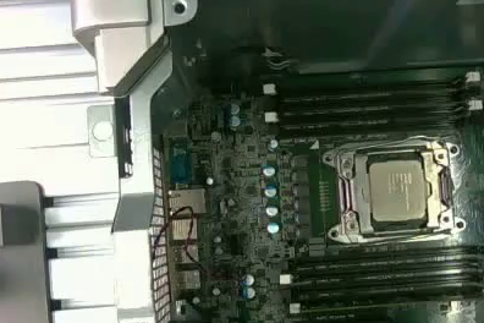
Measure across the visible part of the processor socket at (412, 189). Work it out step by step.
True size ≈ 8.3 cm
Endpoints: (340, 194), (452, 187)
Apparent size = √((452 - 340)² + (194 - 187)²) = 112 px
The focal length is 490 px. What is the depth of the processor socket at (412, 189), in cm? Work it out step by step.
Depth = focal length × true size / apparent size = 490 × 8.3 / 112 = 36.3 cm
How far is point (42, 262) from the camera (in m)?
0.37
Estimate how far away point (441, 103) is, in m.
0.36
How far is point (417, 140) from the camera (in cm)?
36.0
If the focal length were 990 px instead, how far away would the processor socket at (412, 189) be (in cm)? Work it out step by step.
Depth = focal length × true size / apparent size = 990 × 8.3 / 112 = 73.4 cm
